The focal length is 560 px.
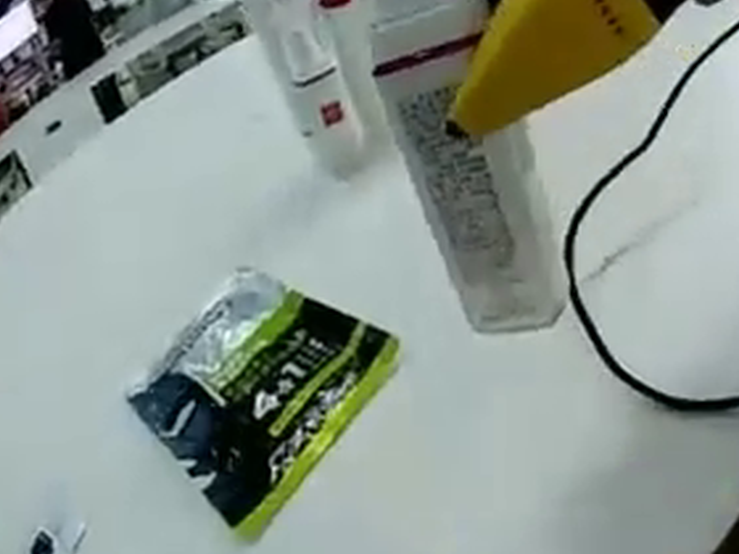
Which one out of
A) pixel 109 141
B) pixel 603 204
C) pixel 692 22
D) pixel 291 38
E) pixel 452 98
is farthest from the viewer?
pixel 109 141

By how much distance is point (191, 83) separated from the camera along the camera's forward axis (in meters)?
0.947

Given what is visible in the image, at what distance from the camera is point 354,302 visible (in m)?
0.304

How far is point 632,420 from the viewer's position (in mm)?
190

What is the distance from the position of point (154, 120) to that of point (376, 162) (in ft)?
1.927

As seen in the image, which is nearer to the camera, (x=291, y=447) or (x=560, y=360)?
(x=560, y=360)

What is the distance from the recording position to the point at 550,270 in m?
0.139

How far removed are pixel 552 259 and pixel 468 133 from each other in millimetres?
45

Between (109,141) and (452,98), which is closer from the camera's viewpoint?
(452,98)

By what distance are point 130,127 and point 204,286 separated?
2.134ft

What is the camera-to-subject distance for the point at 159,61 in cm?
371.5

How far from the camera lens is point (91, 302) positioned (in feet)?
1.474

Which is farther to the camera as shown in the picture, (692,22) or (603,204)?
(692,22)

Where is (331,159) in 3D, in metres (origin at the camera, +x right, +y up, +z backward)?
(-0.032, 0.086, -0.411)

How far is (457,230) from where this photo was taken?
0.137 metres

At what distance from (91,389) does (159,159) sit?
376 millimetres

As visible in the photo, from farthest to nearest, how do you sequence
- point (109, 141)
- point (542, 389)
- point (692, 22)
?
1. point (109, 141)
2. point (692, 22)
3. point (542, 389)

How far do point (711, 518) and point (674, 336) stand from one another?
0.281 ft

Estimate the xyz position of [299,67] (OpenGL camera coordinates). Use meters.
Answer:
(-0.056, 0.143, -0.369)

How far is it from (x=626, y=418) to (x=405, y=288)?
139mm

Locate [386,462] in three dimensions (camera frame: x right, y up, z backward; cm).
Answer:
(0.5, -7.5, -22.1)

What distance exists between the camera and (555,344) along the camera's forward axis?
0.231m

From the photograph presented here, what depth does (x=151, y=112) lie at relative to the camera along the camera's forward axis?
90.7 cm
